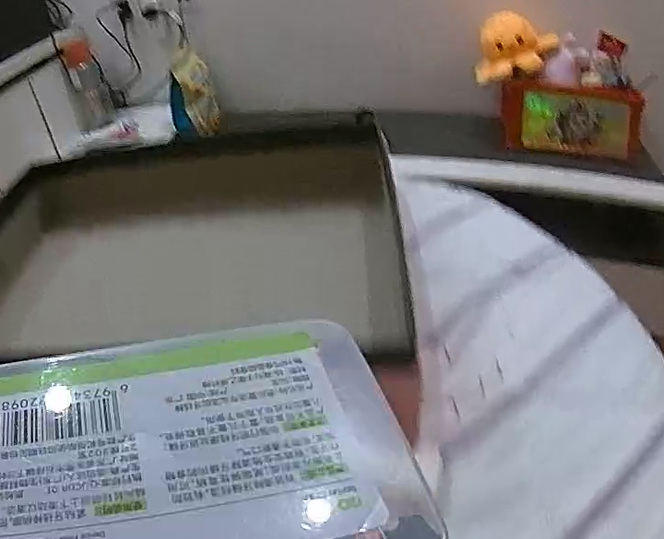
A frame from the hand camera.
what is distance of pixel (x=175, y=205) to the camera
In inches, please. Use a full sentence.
Pixel (x=175, y=205) appears at a camera distance of 16.9 in.
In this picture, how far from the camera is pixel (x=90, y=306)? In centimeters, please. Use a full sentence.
Relative to the camera, pixel (x=90, y=306) sits at a depth of 33.5 cm.
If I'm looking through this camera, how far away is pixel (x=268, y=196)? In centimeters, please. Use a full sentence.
The distance from the camera to pixel (x=268, y=196) is 42.4 cm.
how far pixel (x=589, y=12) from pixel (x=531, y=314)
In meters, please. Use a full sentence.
The straight-line distance between pixel (x=589, y=12) and pixel (x=531, y=314) is 1.234 m.
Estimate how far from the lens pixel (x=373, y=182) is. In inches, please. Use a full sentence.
Pixel (x=373, y=182) is at a depth of 16.2 in.
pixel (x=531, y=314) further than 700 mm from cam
no
